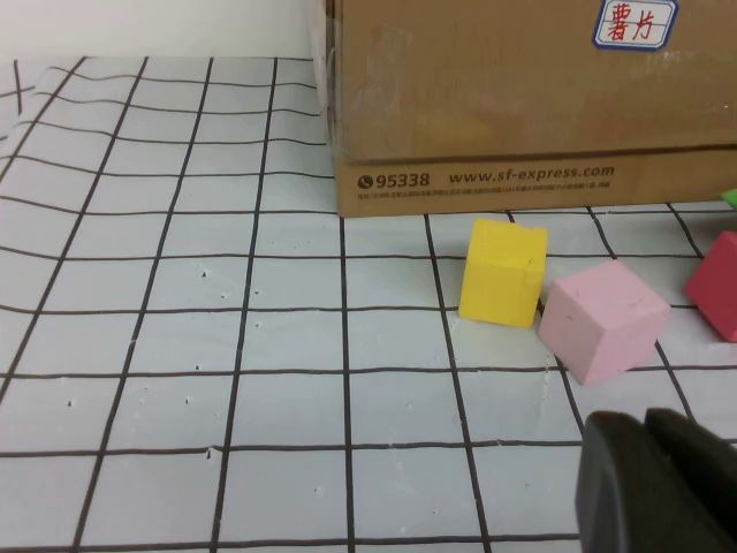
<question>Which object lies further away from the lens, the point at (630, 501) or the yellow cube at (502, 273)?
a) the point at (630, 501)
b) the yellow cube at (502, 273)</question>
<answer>b) the yellow cube at (502, 273)</answer>
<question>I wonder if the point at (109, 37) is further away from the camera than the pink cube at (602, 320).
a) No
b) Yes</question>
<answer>b) Yes</answer>
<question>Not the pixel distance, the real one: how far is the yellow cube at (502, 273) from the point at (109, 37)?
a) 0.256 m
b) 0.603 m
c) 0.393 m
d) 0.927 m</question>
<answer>c) 0.393 m</answer>
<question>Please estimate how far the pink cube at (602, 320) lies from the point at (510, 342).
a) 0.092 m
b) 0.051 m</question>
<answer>b) 0.051 m</answer>
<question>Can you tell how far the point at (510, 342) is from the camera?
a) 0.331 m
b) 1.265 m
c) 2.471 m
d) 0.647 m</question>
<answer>a) 0.331 m</answer>
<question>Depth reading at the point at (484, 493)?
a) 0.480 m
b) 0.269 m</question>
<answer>b) 0.269 m</answer>
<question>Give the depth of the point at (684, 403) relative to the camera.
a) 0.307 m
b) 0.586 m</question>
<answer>a) 0.307 m</answer>
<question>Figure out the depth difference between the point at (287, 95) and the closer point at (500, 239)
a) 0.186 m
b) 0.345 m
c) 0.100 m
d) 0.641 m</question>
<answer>a) 0.186 m</answer>
